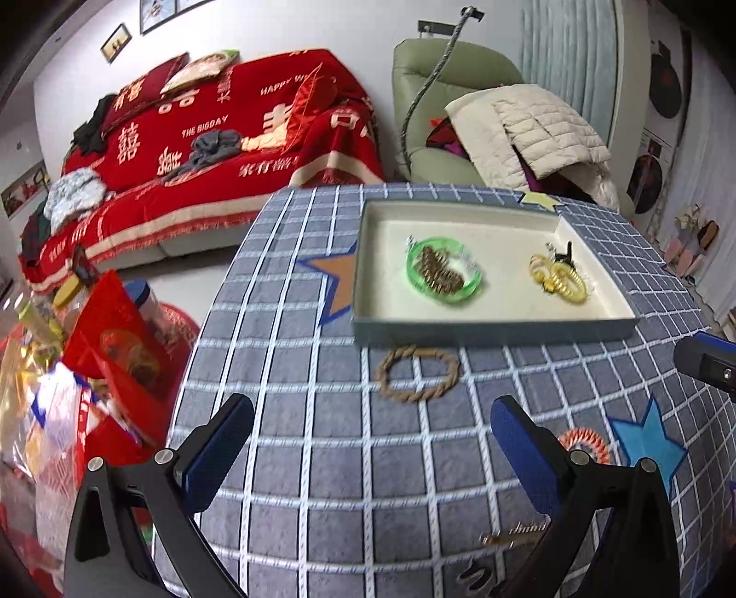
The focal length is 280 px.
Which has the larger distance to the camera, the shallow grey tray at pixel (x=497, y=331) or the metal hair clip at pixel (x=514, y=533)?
the shallow grey tray
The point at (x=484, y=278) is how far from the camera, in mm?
approximately 277mm
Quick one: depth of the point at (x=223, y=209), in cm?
approximately 91.9cm
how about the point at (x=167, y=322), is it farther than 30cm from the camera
yep
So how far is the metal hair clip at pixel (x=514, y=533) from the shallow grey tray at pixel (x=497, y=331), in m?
approximately 0.150m
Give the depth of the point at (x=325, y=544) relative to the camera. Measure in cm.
approximately 12.6cm
